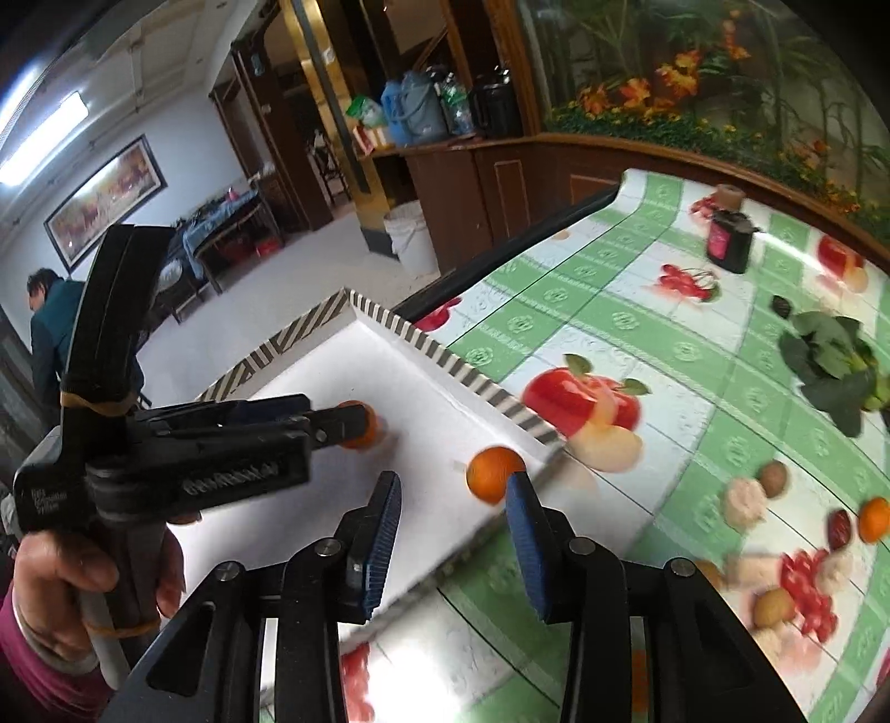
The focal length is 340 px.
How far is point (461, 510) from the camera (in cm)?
18.3
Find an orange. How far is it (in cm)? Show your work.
Location: (489, 470)
Opposite edges: (474, 494), (510, 450)
Size in pixels = √((510 − 474)² + (494 − 450)²) = 57 px
Physical size ≈ 3.0 cm
Depth = focal length × physical size / size in pixels = 340 × 3.0 / 57 = 17.9 cm
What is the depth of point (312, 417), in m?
0.147
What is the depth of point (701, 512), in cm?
14.7
